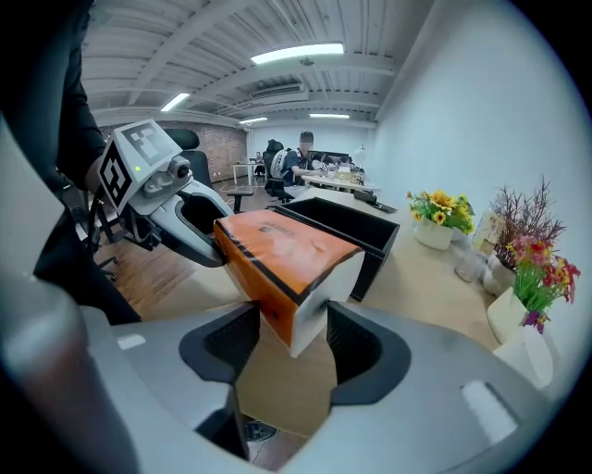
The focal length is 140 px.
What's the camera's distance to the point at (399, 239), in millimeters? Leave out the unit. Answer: 377
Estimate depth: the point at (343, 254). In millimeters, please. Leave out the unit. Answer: 106
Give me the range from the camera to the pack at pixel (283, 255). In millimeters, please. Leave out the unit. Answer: 102
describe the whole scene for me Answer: It's a fisheye view in an office, with gripper jaws in the foreground at an orange and white package and a second gripper device reaching in from the left. A black open box and several potted flowers are on the light wood table beside a white wall. Further back, someone is sitting at a desk under ceiling lights.
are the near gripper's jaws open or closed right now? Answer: They're partly open, with a gap between the two black fingertips.
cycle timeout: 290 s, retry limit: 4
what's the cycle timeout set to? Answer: 290 s
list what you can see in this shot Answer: An orange and white package, a black open box, potted flowers, a glass jar, gripper jaws, a second gripper device with a marker cube, office chairs, desks and a seated person.
